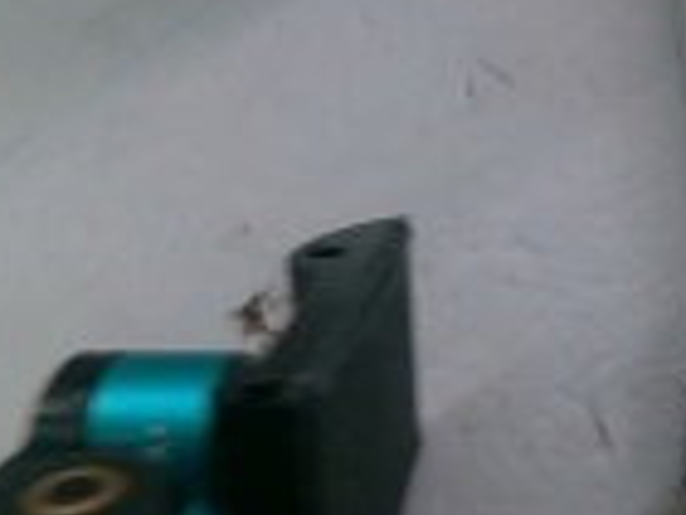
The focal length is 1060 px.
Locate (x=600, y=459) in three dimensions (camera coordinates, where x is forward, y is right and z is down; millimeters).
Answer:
(102, 25, 20)

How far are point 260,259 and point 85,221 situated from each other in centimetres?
2.1

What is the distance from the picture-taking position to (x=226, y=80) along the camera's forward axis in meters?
0.135

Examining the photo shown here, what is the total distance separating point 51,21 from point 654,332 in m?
0.086

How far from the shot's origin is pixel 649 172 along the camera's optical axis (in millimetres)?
117

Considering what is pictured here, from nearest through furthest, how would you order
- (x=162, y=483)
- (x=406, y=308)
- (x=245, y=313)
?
(x=162, y=483) < (x=406, y=308) < (x=245, y=313)

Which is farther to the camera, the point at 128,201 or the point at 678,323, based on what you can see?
the point at 128,201

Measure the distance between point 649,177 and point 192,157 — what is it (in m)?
0.053

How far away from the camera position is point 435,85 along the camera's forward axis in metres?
0.129

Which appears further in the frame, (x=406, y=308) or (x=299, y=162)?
(x=299, y=162)

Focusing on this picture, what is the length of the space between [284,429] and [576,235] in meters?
0.056

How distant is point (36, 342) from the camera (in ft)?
0.399

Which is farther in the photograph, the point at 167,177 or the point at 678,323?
the point at 167,177

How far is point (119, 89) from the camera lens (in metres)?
0.137

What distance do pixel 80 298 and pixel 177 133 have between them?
23 millimetres

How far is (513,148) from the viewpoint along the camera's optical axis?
0.401ft

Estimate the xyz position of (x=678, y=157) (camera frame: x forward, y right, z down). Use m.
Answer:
(0.117, 0.038, -0.012)

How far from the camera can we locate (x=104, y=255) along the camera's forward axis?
0.411 ft

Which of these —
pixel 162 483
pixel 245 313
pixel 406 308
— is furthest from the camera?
pixel 245 313

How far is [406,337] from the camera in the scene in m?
0.091

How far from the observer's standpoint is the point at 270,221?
0.405ft

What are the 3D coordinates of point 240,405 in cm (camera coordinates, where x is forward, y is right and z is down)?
(7.0, -0.6, 1.0)
